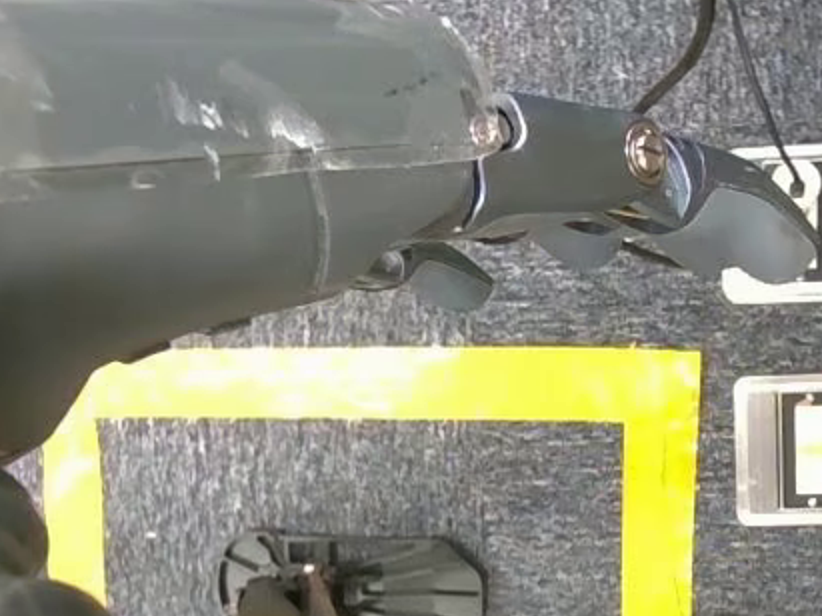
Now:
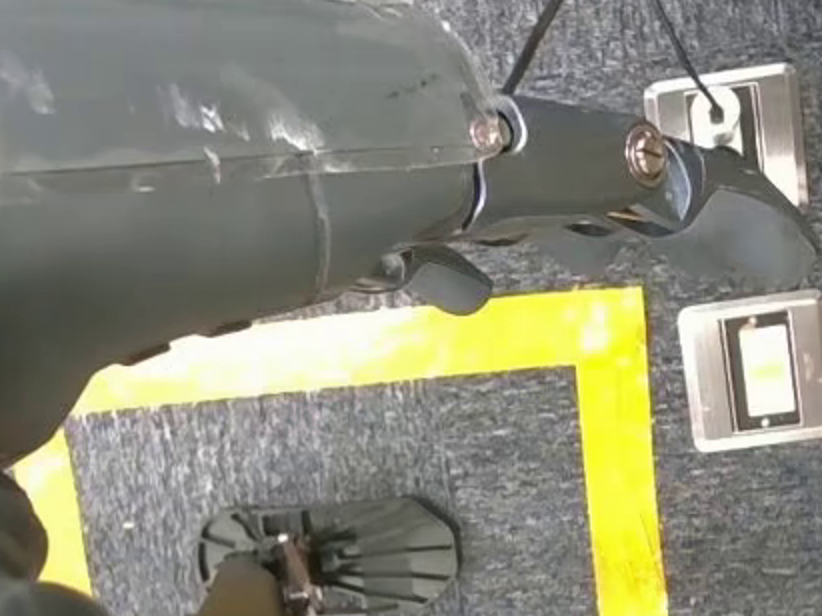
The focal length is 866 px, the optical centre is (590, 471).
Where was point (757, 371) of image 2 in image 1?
[808, 448]
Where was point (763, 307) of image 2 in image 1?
[821, 384]
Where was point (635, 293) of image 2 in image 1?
[692, 357]
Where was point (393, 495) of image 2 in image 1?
[423, 533]
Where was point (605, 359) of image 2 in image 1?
[655, 420]
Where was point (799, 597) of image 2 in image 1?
out of view
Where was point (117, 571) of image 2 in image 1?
[133, 580]
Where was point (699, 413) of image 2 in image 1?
[745, 484]
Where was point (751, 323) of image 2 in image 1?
[807, 399]
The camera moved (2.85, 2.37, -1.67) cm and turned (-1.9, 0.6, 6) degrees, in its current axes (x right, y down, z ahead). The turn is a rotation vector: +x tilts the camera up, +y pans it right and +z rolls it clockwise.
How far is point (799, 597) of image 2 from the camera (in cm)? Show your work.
Match in image 1: out of view, so can't triangulate
Estimated depth ≈ 75.5 cm
